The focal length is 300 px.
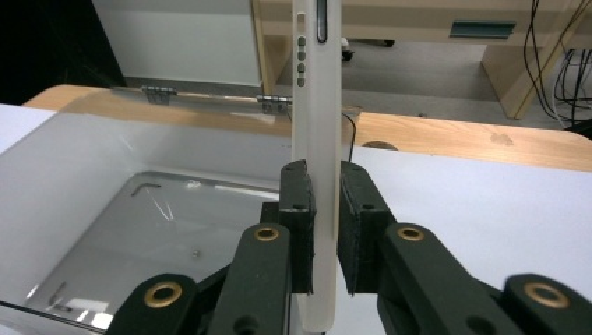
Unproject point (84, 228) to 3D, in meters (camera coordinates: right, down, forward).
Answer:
(-0.192, 0.056, 0.274)

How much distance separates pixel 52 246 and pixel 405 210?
300mm

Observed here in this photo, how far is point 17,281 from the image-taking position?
221 millimetres

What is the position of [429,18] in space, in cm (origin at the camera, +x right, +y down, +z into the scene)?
(51.2, -56.6, 115.1)

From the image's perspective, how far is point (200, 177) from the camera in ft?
1.03

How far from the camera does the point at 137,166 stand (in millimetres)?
332

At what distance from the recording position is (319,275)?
92 millimetres

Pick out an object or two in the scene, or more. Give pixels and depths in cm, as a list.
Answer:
- box (105, 210): 29.0 cm
- phone (317, 105): 7.7 cm

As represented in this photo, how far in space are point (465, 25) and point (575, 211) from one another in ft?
3.66

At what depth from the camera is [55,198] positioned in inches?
9.46

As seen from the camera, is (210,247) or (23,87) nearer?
(210,247)

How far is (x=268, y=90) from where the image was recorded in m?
1.54

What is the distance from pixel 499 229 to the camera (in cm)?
25.7

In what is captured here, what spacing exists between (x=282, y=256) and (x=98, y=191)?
11.30 inches

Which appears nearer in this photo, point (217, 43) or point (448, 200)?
point (448, 200)

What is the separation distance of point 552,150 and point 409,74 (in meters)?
1.41

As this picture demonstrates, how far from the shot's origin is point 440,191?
29.0 centimetres

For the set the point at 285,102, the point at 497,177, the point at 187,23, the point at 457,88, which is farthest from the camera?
the point at 457,88
